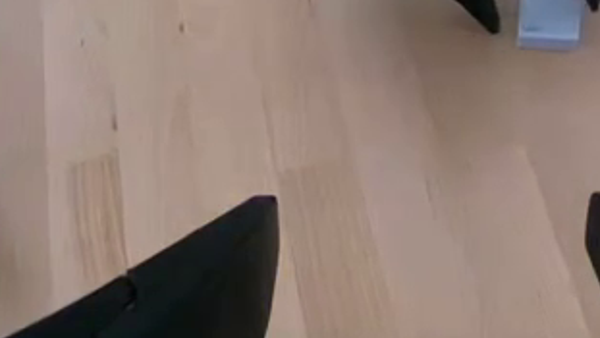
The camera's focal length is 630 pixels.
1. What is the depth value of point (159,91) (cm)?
40.9 centimetres
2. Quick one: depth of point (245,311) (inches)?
3.6 inches
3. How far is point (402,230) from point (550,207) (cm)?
8.1 centimetres
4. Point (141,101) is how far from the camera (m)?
0.409 metres
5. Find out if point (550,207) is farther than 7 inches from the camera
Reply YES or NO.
YES
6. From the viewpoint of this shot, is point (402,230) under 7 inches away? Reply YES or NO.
NO
